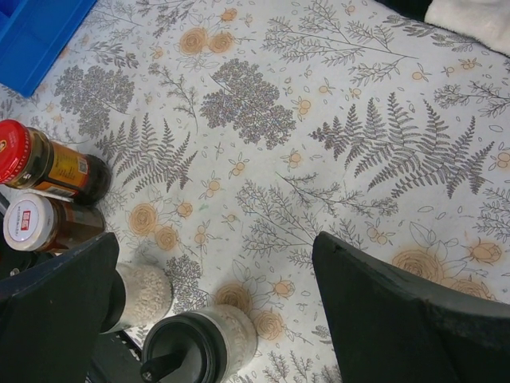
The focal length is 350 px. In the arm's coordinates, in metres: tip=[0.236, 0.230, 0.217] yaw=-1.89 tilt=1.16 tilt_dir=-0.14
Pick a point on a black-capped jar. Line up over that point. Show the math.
Black-capped jar: at (193, 350)
Going straight down, the gripper lands at: (298, 262)
Error right in the image ≈ -0.060 m
Error up in the image ≈ -0.066 m
Image right, in the arm's axes = (cos(yaw), sin(yaw)) = (cos(-1.89), sin(-1.89)) = (-0.314, -0.949)
Image up, in the arm's axes = (-sin(yaw), cos(yaw)) = (0.949, -0.314)
Move = error right × image right + error up × image up = -0.060 × (-0.314, -0.949) + (-0.066) × (0.949, -0.314) = (-0.044, 0.078) m
New position = tip + move = (0.236, 0.230) + (-0.044, 0.078) = (0.192, 0.308) m
Distance to move = √((-0.044)² + 0.078²) = 0.090 m
Lined up to begin with (within 0.02 m)? 0.090 ≥ 0.02, so no
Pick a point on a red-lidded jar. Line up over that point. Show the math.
Red-lidded jar: at (5, 152)
Going straight down, the gripper lands at: (298, 262)
Error right in the image ≈ -0.248 m
Error up in the image ≈ 0.103 m
Image right, in the arm's axes = (cos(yaw), sin(yaw)) = (cos(-1.89), sin(-1.89)) = (-0.314, -0.949)
Image up, in the arm's axes = (-sin(yaw), cos(yaw)) = (0.949, -0.314)
Move = error right × image right + error up × image up = -0.248 × (-0.314, -0.949) + 0.103 × (0.949, -0.314) = (0.176, 0.203) m
New position = tip + move = (0.236, 0.230) + (0.176, 0.203) = (0.412, 0.433) m
Distance to move = √(0.176² + 0.203²) = 0.269 m
Lined up to begin with (within 0.02 m)? 0.269 ≥ 0.02, so no
